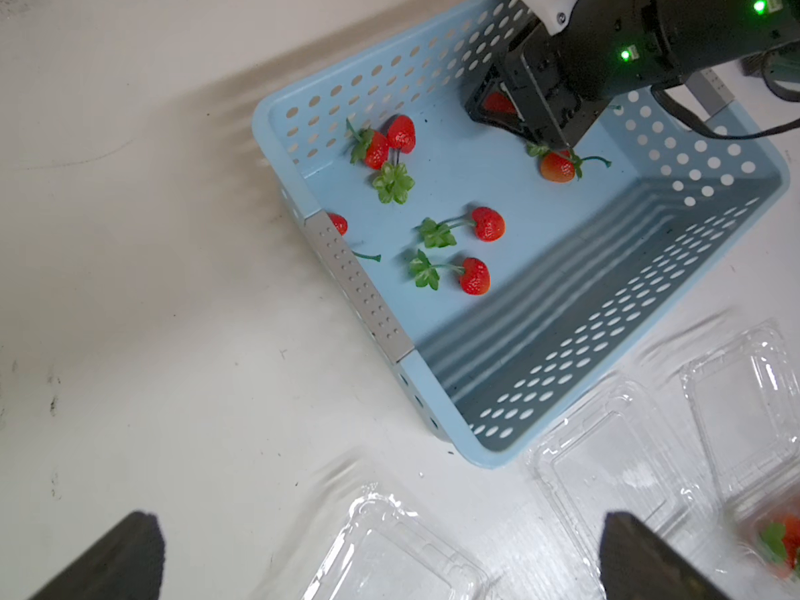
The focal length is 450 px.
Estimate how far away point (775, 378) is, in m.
0.352
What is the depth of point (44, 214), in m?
0.279
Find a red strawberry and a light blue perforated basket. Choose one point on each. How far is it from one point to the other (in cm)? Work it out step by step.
Red strawberry: at (488, 222), depth ~ 32.3 cm
Light blue perforated basket: at (609, 244), depth ~ 35.2 cm
Difference in the image plane ~ 10.2 cm
Depth difference = 35.2 - 32.3 = 2.9 cm
Distance = sqrt(difference in the image plane**2 + depth difference**2) = sqrt(10.2**2 + 2.9**2) = 10.6 cm
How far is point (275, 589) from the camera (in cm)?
24.8
